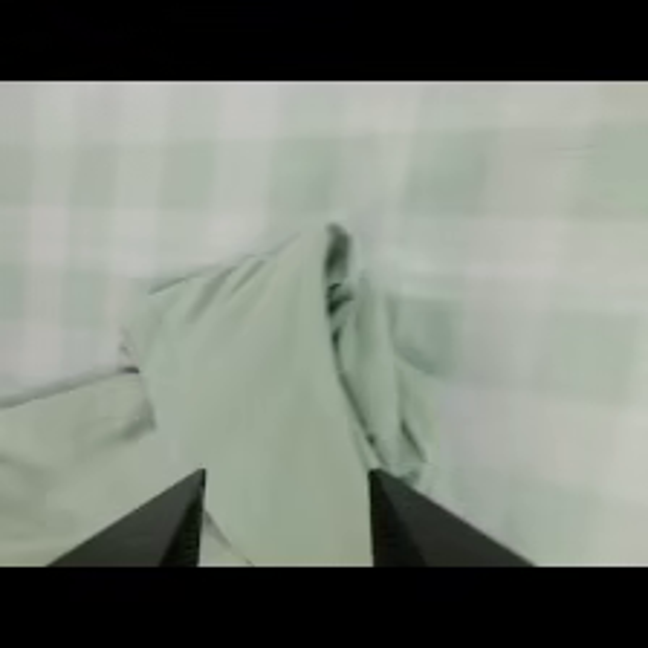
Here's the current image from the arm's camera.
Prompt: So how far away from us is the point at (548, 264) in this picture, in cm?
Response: That's 29.7 centimeters.

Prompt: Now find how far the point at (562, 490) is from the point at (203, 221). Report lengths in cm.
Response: My estimate is 24.1 centimeters.

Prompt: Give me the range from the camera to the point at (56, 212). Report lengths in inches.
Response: 17.8 inches from the camera.

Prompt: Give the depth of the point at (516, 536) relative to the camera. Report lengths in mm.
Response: Roughly 319 millimeters from the viewpoint.

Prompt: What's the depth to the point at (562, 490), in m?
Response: Maybe 0.307 meters.

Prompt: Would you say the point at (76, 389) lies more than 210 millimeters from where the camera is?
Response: Yes

